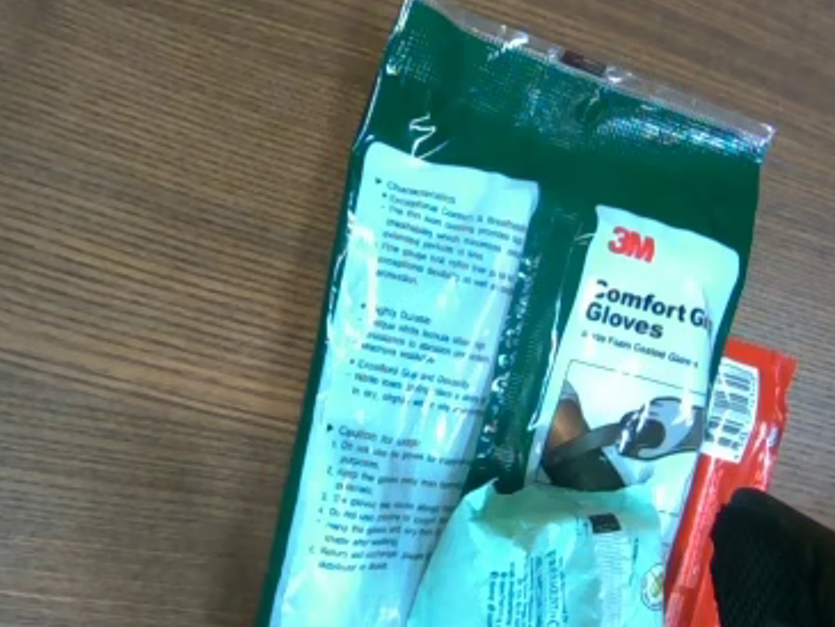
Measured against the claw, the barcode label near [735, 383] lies right.
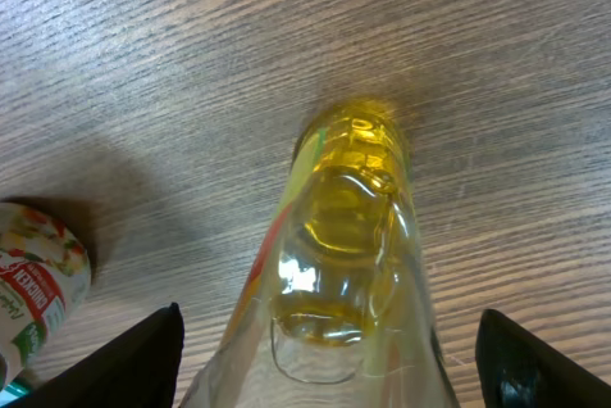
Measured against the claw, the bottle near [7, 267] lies left.
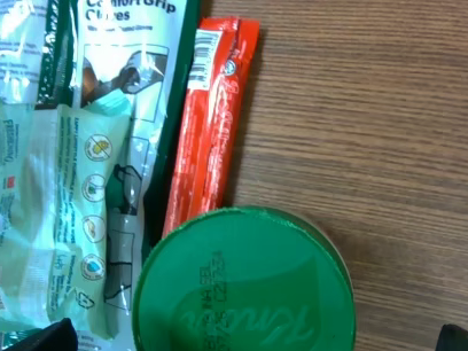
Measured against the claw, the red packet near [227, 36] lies left.
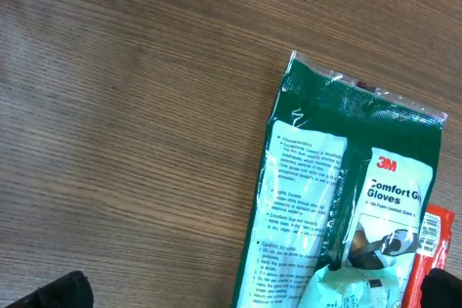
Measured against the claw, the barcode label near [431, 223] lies right.
